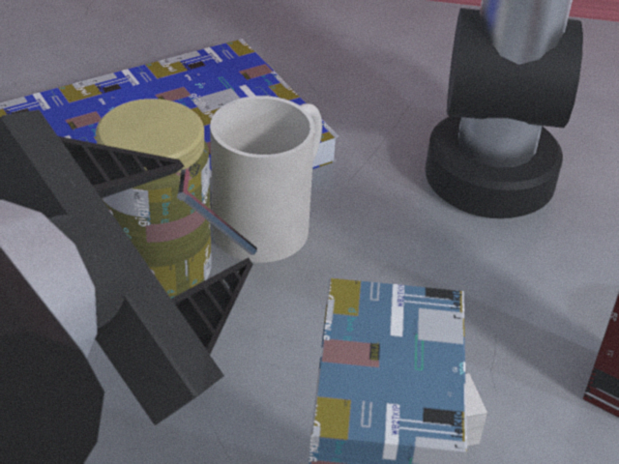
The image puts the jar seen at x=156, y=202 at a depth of 0.645 m.
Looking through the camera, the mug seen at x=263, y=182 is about 0.695 m away.
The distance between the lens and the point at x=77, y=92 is 0.844 m.
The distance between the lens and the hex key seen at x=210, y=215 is 0.583 m.
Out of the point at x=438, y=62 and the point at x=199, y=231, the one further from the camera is the point at x=438, y=62.
